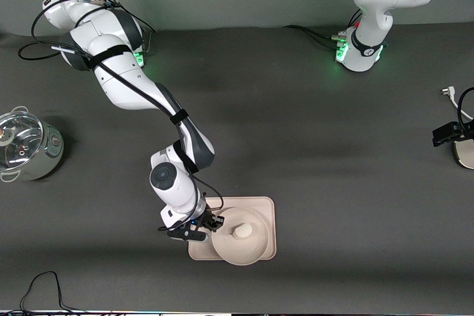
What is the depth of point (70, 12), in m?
0.739
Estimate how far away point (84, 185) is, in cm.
110.0
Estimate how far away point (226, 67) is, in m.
1.252
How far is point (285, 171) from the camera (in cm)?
108.6
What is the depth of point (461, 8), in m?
1.243
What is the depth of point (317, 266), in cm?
96.4
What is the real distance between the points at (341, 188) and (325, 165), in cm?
10.5
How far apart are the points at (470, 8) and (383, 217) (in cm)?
102.6
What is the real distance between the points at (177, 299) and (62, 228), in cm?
49.9
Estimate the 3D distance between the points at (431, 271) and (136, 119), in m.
1.208
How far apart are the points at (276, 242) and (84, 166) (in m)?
0.791
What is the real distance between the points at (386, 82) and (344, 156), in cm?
39.0
